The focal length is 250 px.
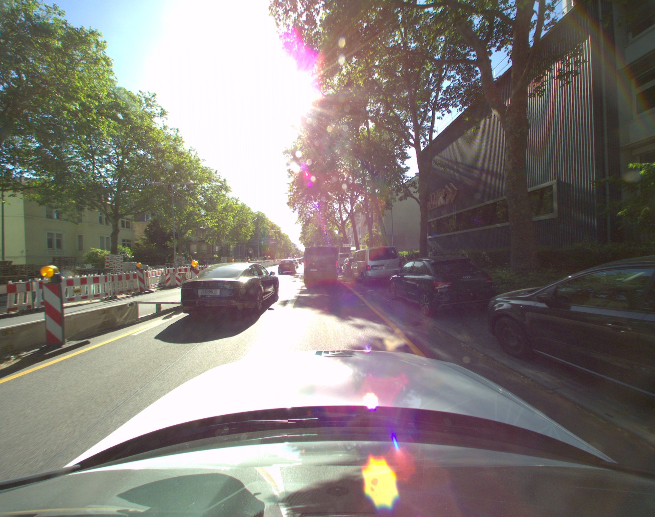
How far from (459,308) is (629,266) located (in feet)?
14.4

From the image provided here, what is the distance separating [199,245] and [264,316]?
64218 mm

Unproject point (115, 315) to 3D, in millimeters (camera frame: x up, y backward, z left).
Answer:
(-1325, -5630, 4986)

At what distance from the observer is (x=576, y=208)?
1182cm

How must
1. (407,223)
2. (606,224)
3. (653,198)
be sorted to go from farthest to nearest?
(407,223) → (606,224) → (653,198)

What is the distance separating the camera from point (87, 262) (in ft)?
94.0

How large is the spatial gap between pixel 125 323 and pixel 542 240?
727 inches

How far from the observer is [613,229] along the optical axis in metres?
11.0

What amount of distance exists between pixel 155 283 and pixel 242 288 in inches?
411

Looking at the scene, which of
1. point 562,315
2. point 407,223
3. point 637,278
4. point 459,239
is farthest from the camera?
point 407,223

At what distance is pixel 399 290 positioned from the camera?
7646 mm

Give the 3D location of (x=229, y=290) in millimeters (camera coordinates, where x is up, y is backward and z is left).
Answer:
(-788, -5864, 2447)

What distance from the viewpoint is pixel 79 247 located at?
32040 millimetres

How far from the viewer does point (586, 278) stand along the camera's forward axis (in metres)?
2.67

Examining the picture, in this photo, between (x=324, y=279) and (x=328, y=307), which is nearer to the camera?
(x=328, y=307)

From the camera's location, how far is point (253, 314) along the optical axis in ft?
21.3

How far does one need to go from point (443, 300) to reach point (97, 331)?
766 centimetres

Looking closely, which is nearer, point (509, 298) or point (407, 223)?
point (509, 298)

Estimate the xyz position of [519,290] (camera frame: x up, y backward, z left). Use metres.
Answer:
(-0.49, -3.62, -2.77)

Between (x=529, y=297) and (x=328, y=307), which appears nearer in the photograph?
(x=529, y=297)

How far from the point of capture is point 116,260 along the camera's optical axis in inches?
1032

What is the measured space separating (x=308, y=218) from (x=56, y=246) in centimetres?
3048

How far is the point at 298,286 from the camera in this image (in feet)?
42.9
